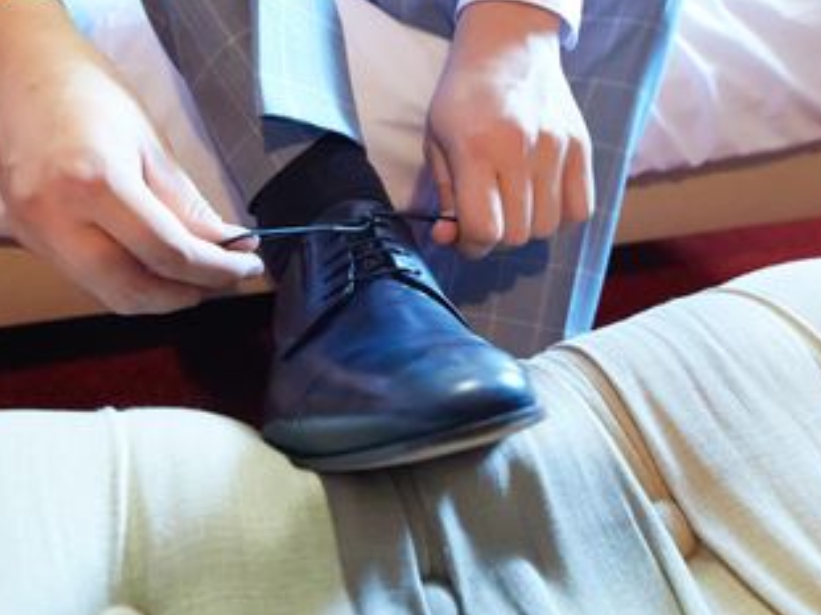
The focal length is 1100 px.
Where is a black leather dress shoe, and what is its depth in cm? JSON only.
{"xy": [378, 355], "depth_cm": 49.8}
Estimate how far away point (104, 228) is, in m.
0.507
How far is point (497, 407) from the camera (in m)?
0.468
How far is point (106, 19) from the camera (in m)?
0.725
